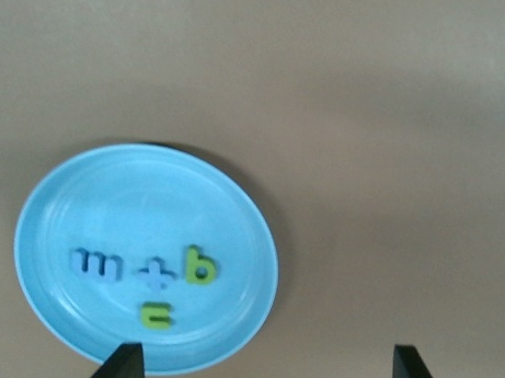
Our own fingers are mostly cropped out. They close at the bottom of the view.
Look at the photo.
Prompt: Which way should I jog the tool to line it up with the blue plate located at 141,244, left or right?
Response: Left

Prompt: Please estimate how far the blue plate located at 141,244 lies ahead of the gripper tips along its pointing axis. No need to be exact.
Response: Around 18 centimeters

